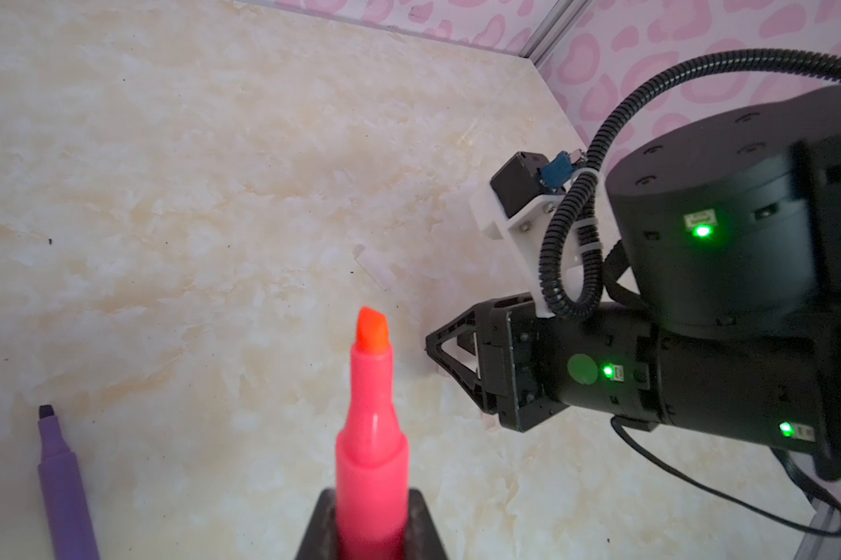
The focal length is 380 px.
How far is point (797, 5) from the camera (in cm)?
44.3
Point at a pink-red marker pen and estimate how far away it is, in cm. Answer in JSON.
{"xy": [373, 444], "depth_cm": 6.9}
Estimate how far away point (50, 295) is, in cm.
22.2
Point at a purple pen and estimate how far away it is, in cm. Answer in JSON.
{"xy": [55, 468], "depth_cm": 18.3}
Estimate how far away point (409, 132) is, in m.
0.429
